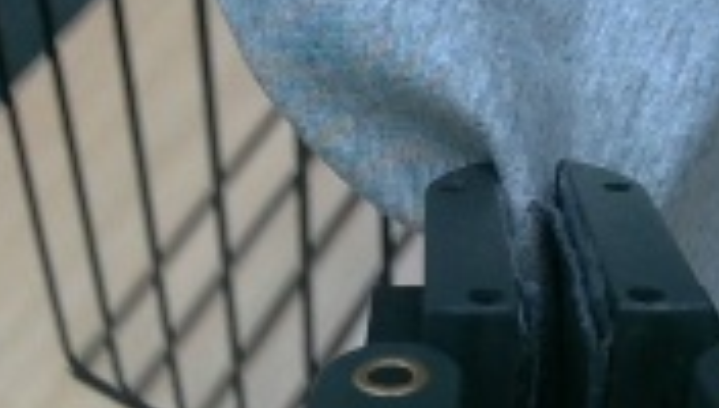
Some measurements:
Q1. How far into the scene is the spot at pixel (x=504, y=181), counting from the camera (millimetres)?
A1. 107

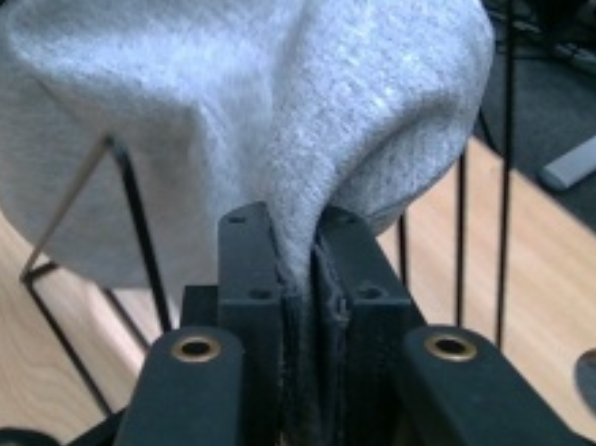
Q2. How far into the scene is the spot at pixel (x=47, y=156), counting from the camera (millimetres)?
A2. 172

